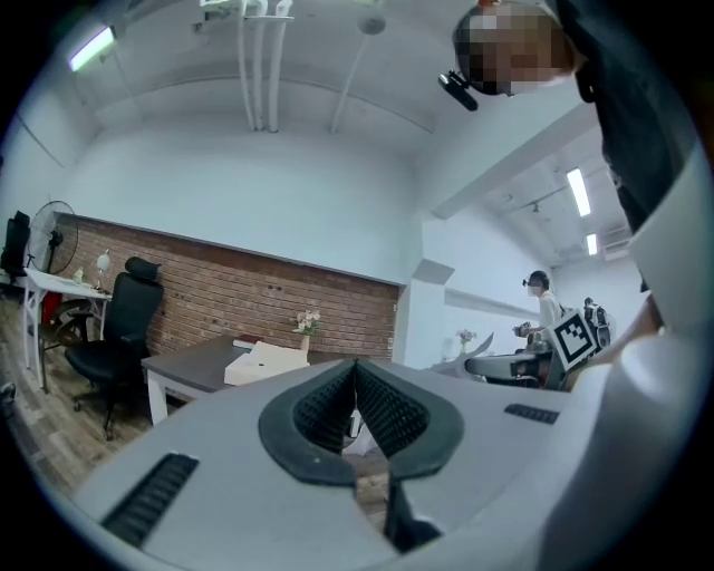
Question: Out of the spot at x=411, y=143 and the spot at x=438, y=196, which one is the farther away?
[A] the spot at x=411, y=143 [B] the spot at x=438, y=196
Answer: A

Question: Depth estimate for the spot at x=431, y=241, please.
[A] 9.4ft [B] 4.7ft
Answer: B

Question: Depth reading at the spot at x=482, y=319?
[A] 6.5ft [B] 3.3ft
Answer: A

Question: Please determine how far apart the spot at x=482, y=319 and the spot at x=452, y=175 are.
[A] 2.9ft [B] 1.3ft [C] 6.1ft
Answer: C

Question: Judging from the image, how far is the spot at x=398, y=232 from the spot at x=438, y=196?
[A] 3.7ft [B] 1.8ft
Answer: B

